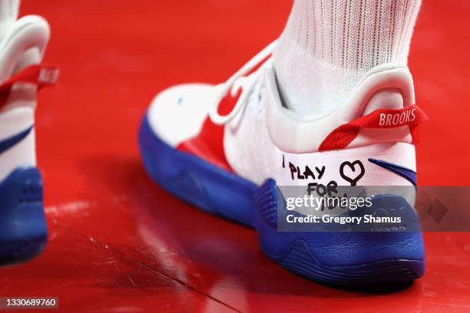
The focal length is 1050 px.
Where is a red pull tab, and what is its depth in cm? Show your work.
Pixel: (375, 123)
Edges: (320, 145), (423, 112)
Span in the image = sqrt((423 - 320)^2 + (145 - 112)^2) = 108 px
Physical span: about 5.7 cm
Distance = focal length * physical span / span in the image = 1050 * 5.7 / 108 = 55.4 cm
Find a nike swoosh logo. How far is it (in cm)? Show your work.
Pixel: (397, 169)
Edges: (369, 159), (416, 178)
Span in the image = sqrt((416 - 369)^2 + (178 - 159)^2) = 51 px
Physical span: about 2.8 cm
Distance = focal length * physical span / span in the image = 1050 * 2.8 / 51 = 57.6 cm
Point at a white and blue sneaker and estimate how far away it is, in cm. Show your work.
Pixel: (279, 153)
Edges: (146, 116), (413, 210)
Span in the image = sqrt((413 - 146)^2 + (210 - 116)^2) = 283 px
Physical span: about 16.2 cm
Distance = focal length * physical span / span in the image = 1050 * 16.2 / 283 = 60.1 cm
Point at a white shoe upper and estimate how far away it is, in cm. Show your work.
Pixel: (290, 133)
Edges: (147, 114), (412, 140)
Span in the image = sqrt((412 - 147)^2 + (140 - 114)^2) = 266 px
Physical span: about 15.2 cm
Distance = focal length * physical span / span in the image = 1050 * 15.2 / 266 = 60.0 cm
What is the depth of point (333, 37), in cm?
56.7
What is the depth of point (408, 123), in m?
0.556
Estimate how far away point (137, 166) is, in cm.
79.4
